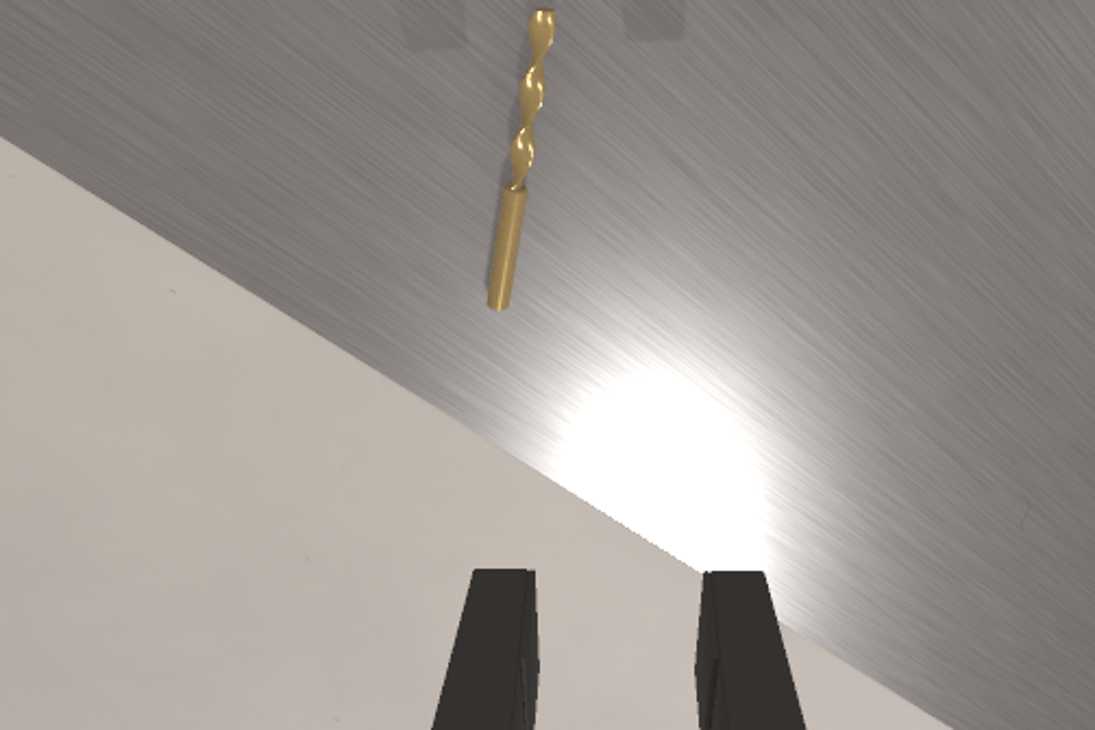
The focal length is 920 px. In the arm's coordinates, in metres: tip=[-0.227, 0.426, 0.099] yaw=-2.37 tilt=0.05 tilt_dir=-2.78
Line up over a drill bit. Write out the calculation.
Drill bit: pixel (521, 162)
Where the gripper would land: (604, 362)
Offset right in the picture ≈ -0.016 m
Offset up in the picture ≈ 0.049 m
Picture right, in the arm's axes = (cos(yaw), sin(yaw)) = (cos(-2.37), sin(-2.37)) = (-0.717, -0.697)
Picture up, in the arm's axes = (-sin(yaw), cos(yaw)) = (0.697, -0.717)
Move = offset right × picture right + offset up × picture up = -0.016 × (-0.717, -0.697) + 0.049 × (0.697, -0.717) = (0.046, -0.024) m
Goal = tip + move = (-0.227, 0.426) + (0.046, -0.024) = (-0.181, 0.402) m
Length of the move = √(0.046² + (-0.024)²) = 0.052 m
Lined up before the move (within 0.02 m)? 0.052 ≥ 0.02, so no
